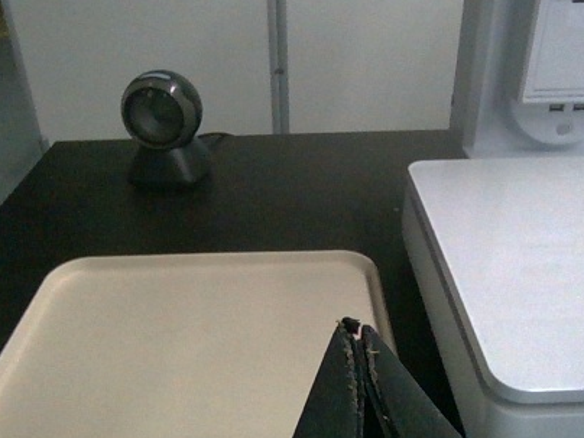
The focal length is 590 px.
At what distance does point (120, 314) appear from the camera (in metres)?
0.50

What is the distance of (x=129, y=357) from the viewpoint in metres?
0.46

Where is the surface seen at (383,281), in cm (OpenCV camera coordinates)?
(8.3, 5.6, 52.6)

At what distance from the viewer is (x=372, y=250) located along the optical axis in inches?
22.41

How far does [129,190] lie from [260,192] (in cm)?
15.9

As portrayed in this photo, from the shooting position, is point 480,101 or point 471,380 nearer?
point 471,380

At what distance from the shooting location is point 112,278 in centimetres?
55.0

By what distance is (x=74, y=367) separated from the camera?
0.45 metres

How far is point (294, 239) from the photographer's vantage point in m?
0.59

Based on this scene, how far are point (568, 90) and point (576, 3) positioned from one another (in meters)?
0.08

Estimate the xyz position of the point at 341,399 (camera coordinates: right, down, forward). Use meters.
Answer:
(0.007, 0.025, 0.080)

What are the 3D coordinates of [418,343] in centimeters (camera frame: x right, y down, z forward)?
(9.8, 9.7, 45.3)

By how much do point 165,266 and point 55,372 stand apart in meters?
0.15

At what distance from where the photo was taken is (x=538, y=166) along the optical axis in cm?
52.3

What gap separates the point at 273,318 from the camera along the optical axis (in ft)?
1.60

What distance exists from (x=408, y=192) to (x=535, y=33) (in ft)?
0.60

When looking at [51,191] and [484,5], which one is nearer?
[484,5]

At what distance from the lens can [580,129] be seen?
594 millimetres

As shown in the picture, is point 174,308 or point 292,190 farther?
point 292,190

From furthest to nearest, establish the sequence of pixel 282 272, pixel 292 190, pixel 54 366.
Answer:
pixel 292 190, pixel 282 272, pixel 54 366

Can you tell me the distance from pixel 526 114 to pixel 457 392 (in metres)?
0.33

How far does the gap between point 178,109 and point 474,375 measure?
457 mm

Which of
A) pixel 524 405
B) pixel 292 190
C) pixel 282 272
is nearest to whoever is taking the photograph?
pixel 524 405
